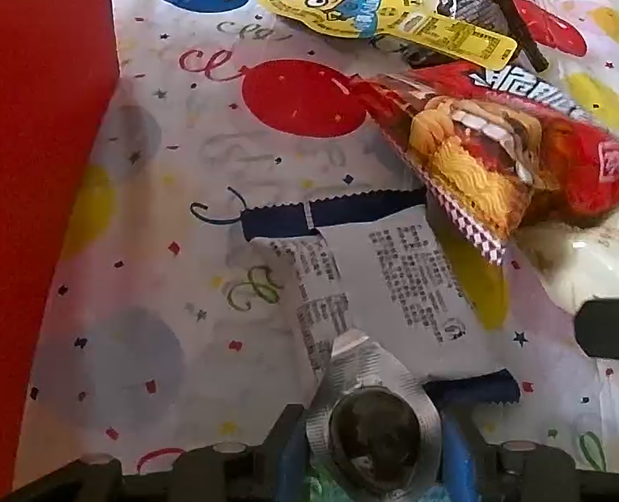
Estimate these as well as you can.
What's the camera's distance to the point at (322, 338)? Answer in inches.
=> 6.5
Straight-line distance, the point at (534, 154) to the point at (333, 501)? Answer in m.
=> 0.119
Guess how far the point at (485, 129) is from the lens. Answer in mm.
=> 177
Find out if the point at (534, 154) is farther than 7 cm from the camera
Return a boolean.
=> True
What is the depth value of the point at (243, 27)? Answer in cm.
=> 26.1
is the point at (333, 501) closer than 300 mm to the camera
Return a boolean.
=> True
